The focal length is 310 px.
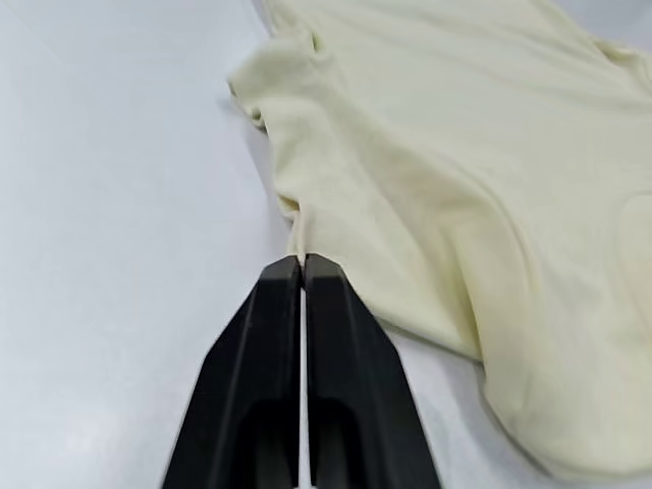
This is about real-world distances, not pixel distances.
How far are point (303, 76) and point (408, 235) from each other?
0.125m

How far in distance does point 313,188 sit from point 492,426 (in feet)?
0.442

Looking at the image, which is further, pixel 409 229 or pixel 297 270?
pixel 409 229

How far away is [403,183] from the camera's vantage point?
173mm

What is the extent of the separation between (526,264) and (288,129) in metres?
0.141

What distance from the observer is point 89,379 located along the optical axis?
113 mm

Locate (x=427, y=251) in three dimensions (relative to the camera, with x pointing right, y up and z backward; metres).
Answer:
(0.052, 0.004, -0.156)

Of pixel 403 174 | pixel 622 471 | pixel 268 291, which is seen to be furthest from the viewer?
pixel 403 174

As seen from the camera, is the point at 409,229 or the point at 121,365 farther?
the point at 409,229

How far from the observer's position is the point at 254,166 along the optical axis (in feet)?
0.567

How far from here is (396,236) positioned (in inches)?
6.32

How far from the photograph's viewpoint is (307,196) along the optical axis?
0.159 metres

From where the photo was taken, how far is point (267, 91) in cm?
19.5

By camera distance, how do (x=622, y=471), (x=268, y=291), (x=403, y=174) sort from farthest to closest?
1. (x=403, y=174)
2. (x=622, y=471)
3. (x=268, y=291)

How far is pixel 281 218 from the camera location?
0.155 m

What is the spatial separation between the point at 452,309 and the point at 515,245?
0.041 m

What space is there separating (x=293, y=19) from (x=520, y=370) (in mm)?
272

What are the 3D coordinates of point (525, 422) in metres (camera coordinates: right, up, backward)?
(0.078, -0.064, -0.120)

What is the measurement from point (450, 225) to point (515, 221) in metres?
0.030

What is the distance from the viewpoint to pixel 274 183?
16.3cm

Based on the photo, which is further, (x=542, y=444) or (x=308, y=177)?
(x=308, y=177)

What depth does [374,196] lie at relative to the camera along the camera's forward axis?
17.2 cm

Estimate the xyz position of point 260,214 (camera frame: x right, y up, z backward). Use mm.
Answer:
(-33, 23, -158)
